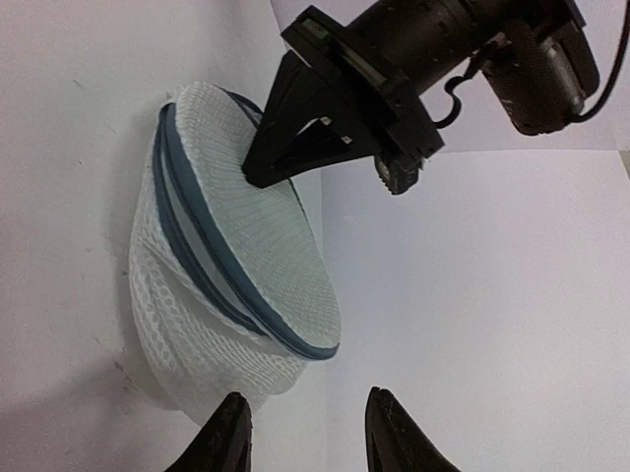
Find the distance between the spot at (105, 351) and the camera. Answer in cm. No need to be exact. About 11cm from the camera.
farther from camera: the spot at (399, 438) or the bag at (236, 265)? The bag at (236, 265), I'd say.
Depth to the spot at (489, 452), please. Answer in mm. Estimated at 549mm.
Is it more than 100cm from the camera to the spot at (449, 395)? no
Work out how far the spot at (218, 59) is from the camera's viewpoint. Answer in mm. Depth: 237mm.
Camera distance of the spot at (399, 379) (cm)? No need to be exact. It's roughly 65cm from the lens.
